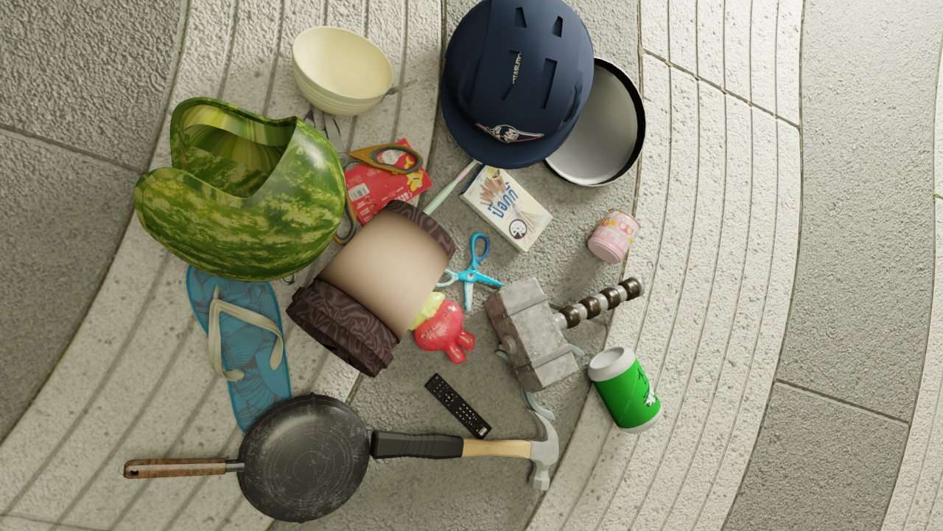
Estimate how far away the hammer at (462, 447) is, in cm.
110.8
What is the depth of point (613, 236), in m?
1.155
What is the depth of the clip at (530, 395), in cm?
117.2
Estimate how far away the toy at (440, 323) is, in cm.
109.6
